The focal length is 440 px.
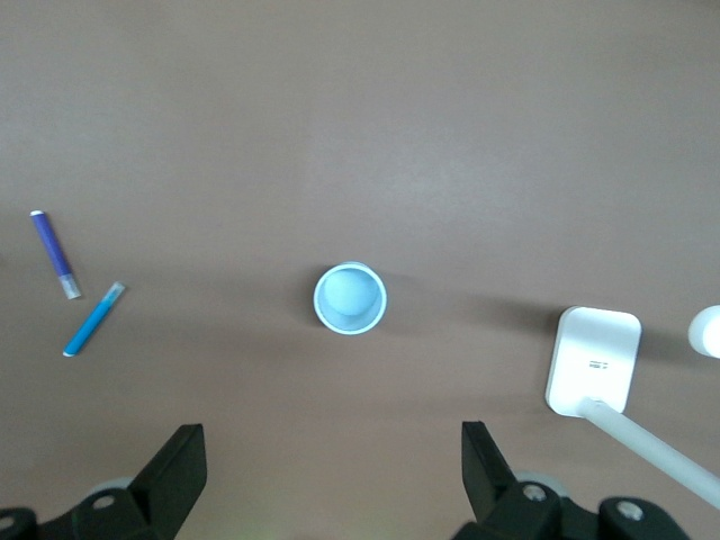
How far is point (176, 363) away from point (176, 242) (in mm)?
182

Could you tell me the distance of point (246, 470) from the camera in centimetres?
67.3

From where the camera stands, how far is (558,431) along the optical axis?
67.3cm

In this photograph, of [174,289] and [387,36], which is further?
[174,289]

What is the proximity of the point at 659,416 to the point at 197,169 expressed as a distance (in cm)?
79.4

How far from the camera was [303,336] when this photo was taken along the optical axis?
649 mm

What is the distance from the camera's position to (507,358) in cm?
65.7

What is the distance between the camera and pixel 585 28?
60.2cm

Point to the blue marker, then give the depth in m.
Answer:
(92, 320), 0.628 m

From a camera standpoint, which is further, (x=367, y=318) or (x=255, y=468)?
(x=255, y=468)

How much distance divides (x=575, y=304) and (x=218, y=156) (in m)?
0.565

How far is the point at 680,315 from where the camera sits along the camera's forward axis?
0.653 meters

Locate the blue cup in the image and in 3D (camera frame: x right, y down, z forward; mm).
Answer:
[349,298], at (-19, 39, 631)

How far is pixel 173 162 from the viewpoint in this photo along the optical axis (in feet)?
2.020

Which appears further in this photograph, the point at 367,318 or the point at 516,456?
the point at 516,456

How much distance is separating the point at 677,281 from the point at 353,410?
1.721 feet

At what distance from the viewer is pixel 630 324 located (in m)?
0.638

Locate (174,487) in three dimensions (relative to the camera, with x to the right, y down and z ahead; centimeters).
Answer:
(-5.4, 6.3, 12.5)

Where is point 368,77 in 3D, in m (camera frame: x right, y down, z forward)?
(0.008, -0.272, 0.605)
